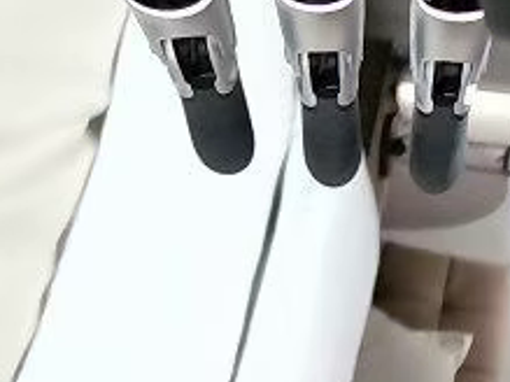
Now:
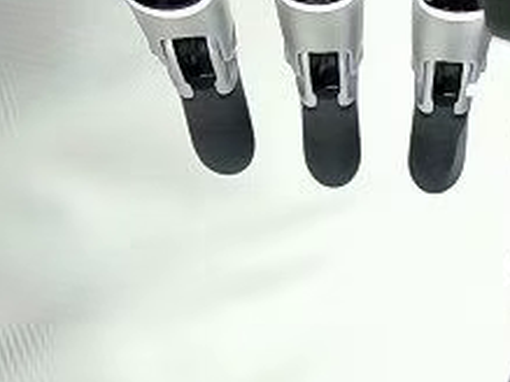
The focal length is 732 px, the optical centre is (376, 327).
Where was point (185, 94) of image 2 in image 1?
on the gripper
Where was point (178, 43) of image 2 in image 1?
on the gripper
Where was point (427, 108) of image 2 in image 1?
on the gripper
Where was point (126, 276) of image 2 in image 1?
out of view
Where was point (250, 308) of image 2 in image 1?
out of view
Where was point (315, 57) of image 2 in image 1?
on the gripper
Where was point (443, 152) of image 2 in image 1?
on the gripper
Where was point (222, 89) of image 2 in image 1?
on the gripper
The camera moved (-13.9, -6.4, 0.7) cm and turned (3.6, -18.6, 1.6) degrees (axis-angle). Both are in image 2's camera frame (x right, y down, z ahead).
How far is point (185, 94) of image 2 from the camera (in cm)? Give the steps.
Match in image 1: it moves with the camera, so can't triangulate
Depth ≈ 15.4 cm
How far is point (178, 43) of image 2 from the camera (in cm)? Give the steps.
Match in image 1: it moves with the camera, so can't triangulate
Depth ≈ 14.1 cm
